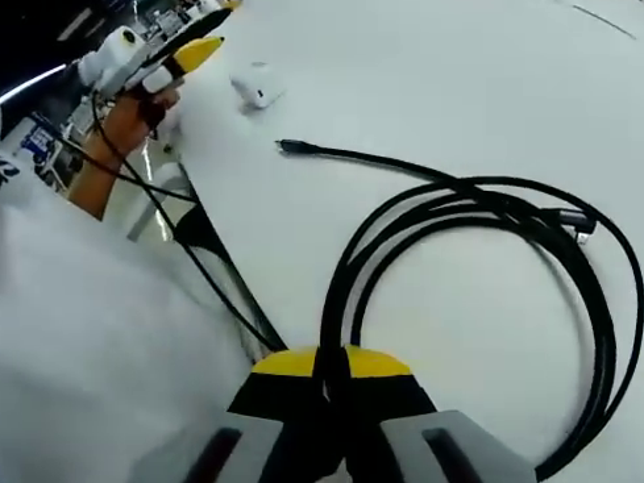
Prompt: I want to know how far point 310,42 is from the camera.
Response: Approximately 29.4 cm.

Prompt: Length of the straight line joining point 271,32 and point 124,254?
Response: Somewhere around 42.2 cm.

Prompt: How far does the camera sit from point 124,254?
Response: 21.3 cm from the camera.

Prompt: Distance from camera: which is greater, point 368,249 or point 199,436?
Response: Point 368,249 lies farther out.

Prompt: Which is nearest the camera out of point 271,32 and point 140,57?
Response: The nearer one is point 140,57.

Prompt: Estimate the camera's range to point 178,367.
Response: It's roughly 16.7 cm from the lens.

Prompt: How distant is point 178,367 from point 140,57?
Response: Approximately 33.2 cm.

